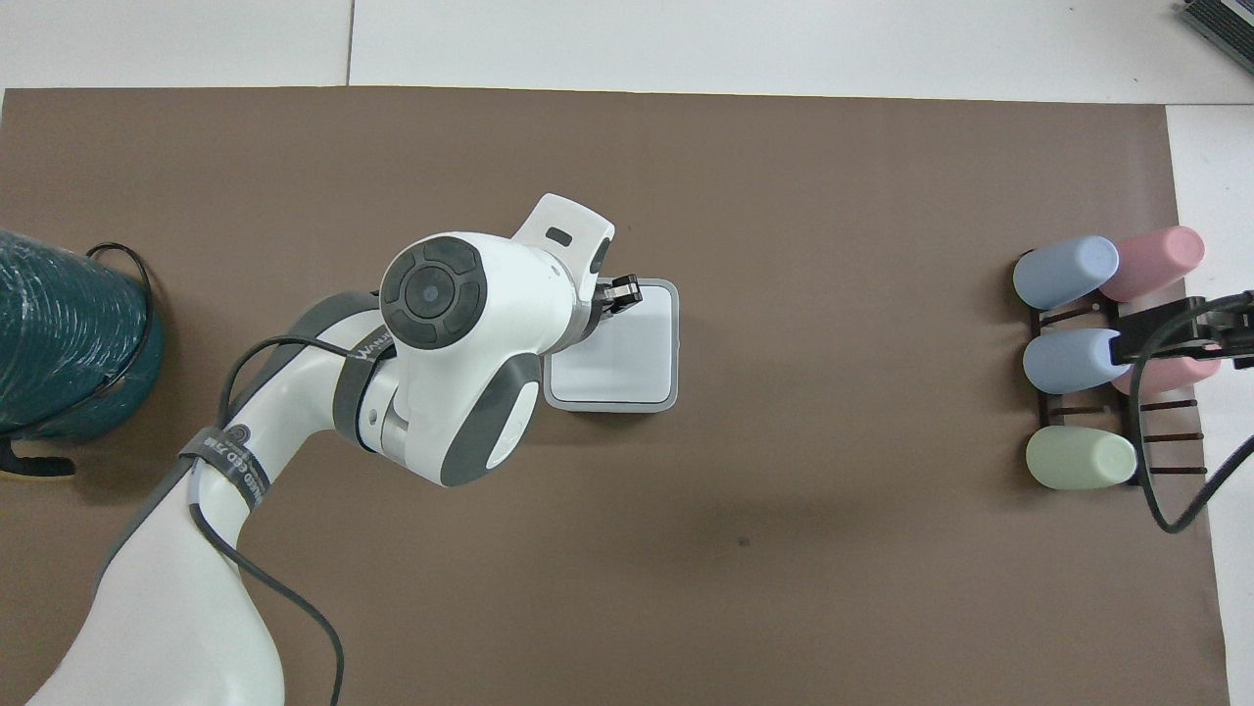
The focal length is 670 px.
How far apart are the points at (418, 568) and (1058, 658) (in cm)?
80.5
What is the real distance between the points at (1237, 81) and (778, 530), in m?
0.901
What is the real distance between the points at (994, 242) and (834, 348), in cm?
26.3
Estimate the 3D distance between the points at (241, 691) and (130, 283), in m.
0.741
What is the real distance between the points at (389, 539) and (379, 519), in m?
0.029
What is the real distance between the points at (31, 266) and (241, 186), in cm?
26.4
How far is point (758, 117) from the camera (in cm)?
93.0
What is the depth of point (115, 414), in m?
0.828
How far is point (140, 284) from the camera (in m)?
0.873
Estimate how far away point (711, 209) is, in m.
0.907
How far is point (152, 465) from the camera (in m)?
0.850
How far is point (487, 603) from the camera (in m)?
0.836
